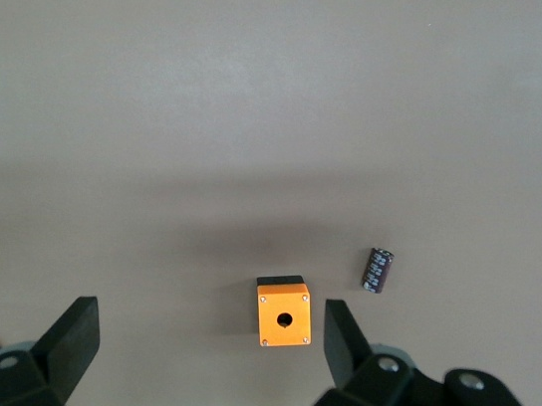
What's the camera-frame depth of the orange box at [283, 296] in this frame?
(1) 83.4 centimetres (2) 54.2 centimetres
2
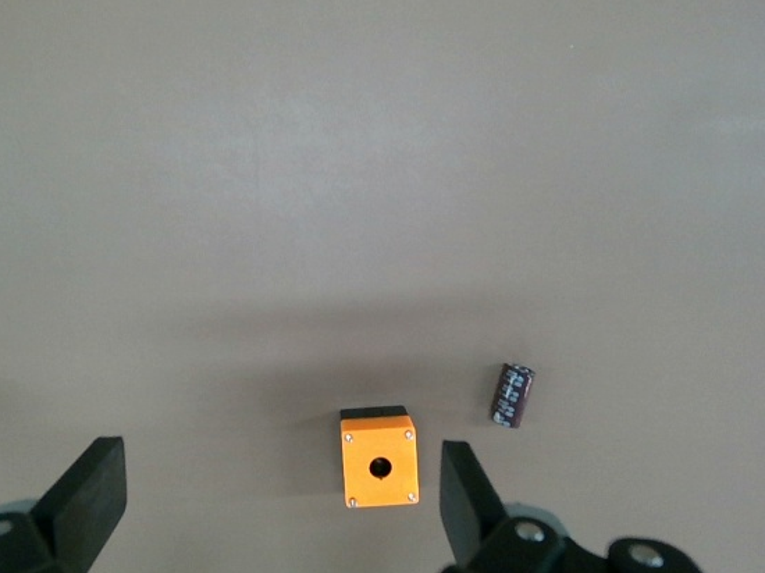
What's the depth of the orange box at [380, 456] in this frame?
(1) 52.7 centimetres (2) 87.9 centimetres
1
